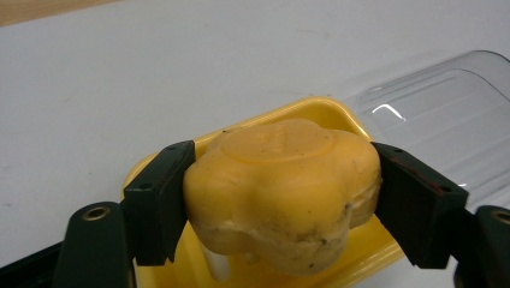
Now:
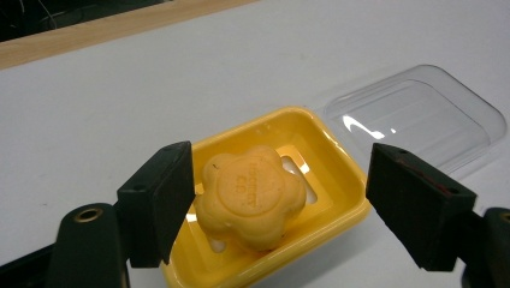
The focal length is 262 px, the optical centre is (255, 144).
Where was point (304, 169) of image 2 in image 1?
hidden
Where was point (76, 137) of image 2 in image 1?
[52, 121]
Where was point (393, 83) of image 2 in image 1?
[436, 72]
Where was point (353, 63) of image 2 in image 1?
[387, 45]
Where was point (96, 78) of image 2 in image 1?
[81, 50]
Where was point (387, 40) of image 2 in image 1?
[429, 19]
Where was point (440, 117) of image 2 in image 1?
[495, 116]
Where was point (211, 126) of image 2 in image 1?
[215, 115]
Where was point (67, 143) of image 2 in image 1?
[42, 128]
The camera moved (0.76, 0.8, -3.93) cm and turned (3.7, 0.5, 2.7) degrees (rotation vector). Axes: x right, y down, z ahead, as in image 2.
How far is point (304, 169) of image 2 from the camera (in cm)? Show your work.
Same point in image 1: hidden, so can't triangulate
Depth by eye ≈ 19.6 cm
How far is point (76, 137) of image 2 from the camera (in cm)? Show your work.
Same point in image 1: (52, 121)
Lens distortion: small
With the camera's turn undone = (52, 121) rotated by (-3.7, -0.5, -2.7) degrees = (48, 148)
Shift in x = 48 - 76 = -28 px
Pixels from centre = 48 - 255 = -207 px
Depth = (focal length × move right - pixels from centre × move ahead) / shift = (262 × 0.76 - (-207) × (-3.93)) / (-28) = (199.12 - 813.51) / (-28) = -614.39 / (-28) = 21.9 cm
